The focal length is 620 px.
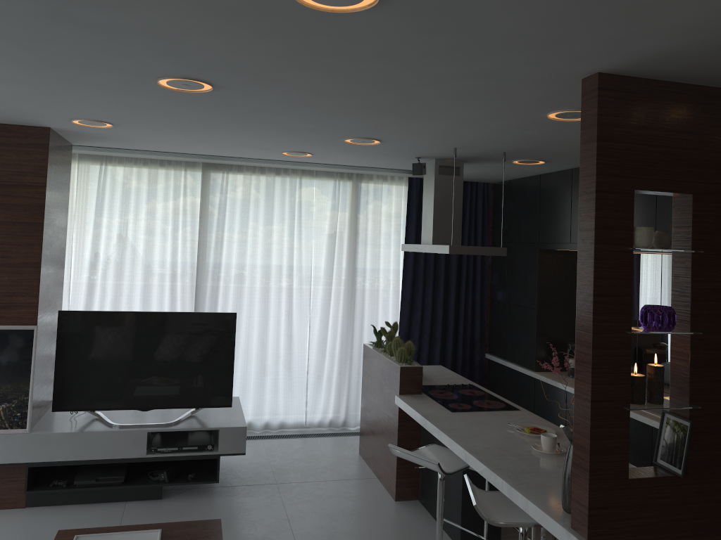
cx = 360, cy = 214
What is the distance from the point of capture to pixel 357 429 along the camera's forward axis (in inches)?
243

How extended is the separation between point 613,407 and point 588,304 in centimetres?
41

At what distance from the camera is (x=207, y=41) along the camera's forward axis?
7.42ft

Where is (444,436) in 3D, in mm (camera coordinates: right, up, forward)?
(488, -1288, 3609)

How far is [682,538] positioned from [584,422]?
624 mm

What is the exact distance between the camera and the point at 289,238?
6097 mm

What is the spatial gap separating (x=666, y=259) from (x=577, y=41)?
10.7 ft

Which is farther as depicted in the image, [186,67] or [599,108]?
[186,67]

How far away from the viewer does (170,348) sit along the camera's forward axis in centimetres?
454

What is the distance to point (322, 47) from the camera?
227cm

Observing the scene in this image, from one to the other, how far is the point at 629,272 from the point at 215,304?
4248 mm

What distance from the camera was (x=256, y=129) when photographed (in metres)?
3.99

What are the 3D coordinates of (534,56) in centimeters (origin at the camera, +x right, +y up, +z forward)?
(64, 58, 228)

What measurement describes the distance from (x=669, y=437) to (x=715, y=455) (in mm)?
175

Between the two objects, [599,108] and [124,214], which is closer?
[599,108]

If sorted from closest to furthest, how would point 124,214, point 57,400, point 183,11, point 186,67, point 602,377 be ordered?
point 183,11
point 602,377
point 186,67
point 57,400
point 124,214

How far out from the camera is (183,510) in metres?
4.20

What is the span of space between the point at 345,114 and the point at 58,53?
1.48m

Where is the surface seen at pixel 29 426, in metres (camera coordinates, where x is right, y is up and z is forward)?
(-2.18, -1.40, 4.10)

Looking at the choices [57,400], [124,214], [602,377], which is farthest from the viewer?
[124,214]

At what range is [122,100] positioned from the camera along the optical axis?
10.9ft

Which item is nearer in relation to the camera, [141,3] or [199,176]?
[141,3]

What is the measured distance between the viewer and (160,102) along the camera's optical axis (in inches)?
130
